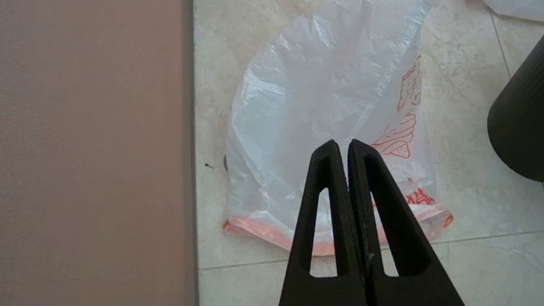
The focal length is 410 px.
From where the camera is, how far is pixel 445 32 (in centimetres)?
83.9

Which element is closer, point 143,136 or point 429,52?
point 143,136

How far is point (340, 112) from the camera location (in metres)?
0.552

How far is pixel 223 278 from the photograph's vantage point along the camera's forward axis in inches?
26.04

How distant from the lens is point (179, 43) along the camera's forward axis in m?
0.740

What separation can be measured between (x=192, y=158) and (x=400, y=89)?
387 mm

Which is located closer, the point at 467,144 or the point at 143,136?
the point at 143,136

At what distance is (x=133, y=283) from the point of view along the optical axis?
43.5 cm

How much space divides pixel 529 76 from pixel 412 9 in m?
0.254

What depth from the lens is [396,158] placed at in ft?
2.149

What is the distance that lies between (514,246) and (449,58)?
0.391 meters

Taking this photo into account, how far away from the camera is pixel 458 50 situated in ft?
2.691

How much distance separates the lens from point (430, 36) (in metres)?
0.832

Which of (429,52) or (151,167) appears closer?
(151,167)

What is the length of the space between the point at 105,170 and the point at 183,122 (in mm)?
302

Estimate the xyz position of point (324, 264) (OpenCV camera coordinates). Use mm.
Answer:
(84, 180, 647)

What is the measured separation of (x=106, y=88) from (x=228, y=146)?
0.250 meters

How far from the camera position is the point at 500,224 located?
66.7 centimetres

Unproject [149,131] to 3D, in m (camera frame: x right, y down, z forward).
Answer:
(-0.154, -0.027, 0.537)

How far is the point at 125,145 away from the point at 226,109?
1.175 ft

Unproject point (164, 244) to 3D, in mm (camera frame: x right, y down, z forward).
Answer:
(-138, 118, 537)
